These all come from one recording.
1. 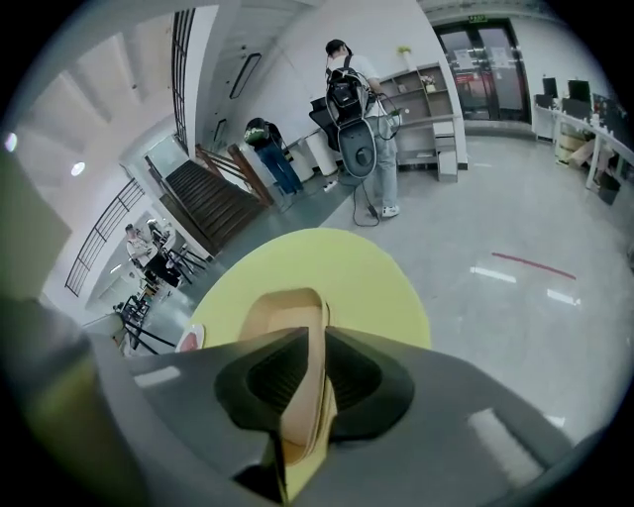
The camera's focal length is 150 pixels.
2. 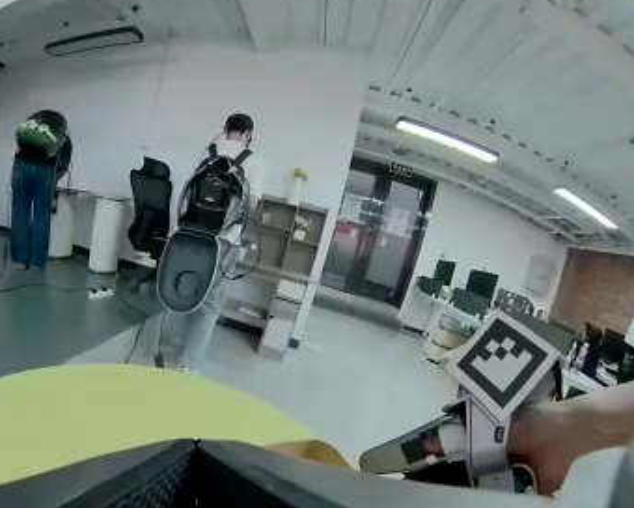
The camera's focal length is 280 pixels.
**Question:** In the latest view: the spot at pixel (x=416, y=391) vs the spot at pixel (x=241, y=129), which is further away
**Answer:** The spot at pixel (x=416, y=391)

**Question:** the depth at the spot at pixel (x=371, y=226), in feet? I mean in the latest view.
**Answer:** Around 16.1ft

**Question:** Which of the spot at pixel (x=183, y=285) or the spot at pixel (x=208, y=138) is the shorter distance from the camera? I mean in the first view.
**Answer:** The spot at pixel (x=183, y=285)

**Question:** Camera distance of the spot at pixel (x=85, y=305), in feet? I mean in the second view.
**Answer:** Around 4.3ft

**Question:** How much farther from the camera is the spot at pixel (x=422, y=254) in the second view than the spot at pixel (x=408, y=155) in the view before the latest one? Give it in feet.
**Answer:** 11.1ft

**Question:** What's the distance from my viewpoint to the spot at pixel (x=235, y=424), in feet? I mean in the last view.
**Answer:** Around 1.2ft

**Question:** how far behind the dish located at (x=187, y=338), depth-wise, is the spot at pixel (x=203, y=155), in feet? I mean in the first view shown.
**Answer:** Around 8.6ft

